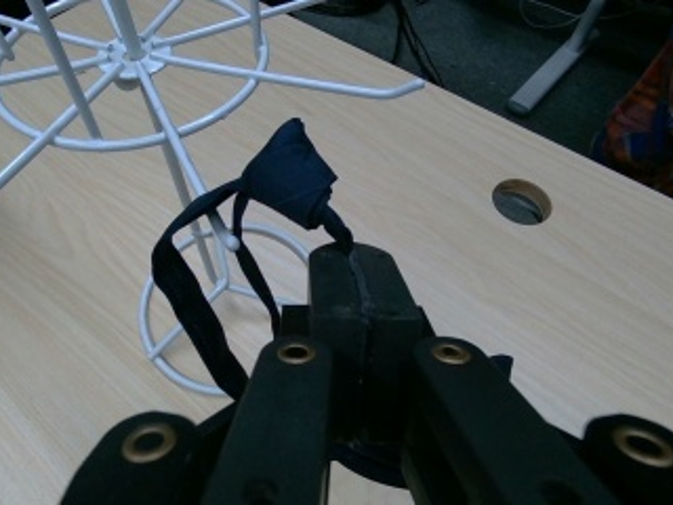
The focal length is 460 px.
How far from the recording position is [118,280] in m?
0.341

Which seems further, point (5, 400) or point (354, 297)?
point (5, 400)

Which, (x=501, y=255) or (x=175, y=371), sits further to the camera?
(x=501, y=255)

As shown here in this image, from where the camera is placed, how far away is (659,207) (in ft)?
1.323

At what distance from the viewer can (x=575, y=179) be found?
0.415 meters

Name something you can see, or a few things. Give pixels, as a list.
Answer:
- dark blue hair tie (287, 175)

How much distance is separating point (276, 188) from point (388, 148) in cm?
33.5

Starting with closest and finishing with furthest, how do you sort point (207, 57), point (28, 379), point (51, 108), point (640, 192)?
point (28, 379) < point (640, 192) < point (51, 108) < point (207, 57)

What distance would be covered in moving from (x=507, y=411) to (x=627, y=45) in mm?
1837

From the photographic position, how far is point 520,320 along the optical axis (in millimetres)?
342

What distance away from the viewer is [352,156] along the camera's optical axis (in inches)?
16.43

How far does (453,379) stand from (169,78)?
1.587 feet

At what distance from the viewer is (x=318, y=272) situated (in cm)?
10.4

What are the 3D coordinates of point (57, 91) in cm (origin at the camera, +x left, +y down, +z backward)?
(28.8, -16.6, -45.1)

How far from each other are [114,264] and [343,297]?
1.023 ft

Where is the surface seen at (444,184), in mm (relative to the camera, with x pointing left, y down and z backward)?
(-94, -60, -405)

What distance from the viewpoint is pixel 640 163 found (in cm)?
85.7

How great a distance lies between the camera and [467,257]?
36.8 cm
